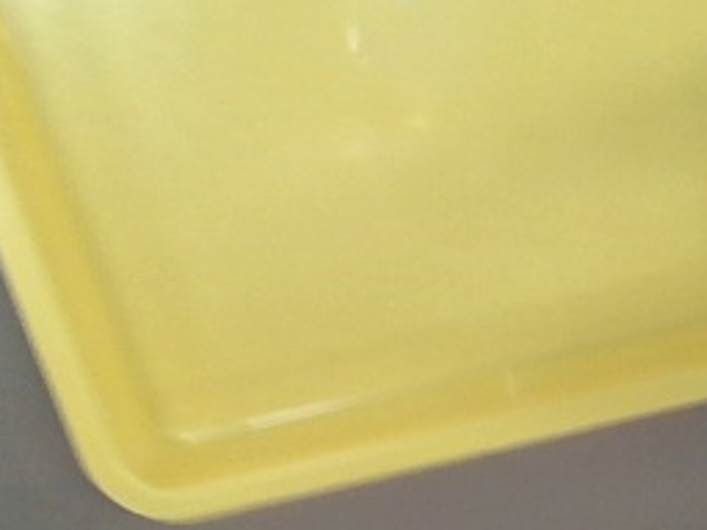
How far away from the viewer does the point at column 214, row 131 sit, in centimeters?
About 43.4 centimeters.
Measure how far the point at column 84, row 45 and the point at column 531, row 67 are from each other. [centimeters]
About 17.2 centimeters.
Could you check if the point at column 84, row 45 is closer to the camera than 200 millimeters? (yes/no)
No.
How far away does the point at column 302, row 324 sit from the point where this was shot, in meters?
About 0.452 meters.
